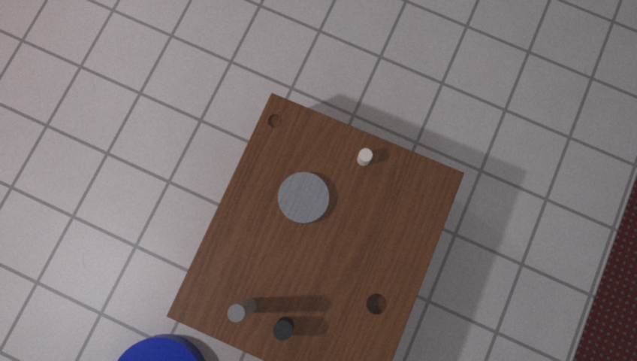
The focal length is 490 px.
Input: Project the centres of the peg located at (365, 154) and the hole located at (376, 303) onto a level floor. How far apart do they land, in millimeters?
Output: 95
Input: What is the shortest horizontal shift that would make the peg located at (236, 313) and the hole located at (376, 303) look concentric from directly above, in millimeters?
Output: 81
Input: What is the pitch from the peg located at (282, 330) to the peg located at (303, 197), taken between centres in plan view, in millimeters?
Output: 82
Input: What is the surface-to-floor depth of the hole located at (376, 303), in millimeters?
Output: 9
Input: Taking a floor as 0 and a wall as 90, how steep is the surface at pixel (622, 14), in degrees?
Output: 0
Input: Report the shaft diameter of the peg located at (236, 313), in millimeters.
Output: 9
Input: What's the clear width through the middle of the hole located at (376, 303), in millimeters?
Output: 13
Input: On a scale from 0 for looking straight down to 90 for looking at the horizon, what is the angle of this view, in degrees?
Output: 10
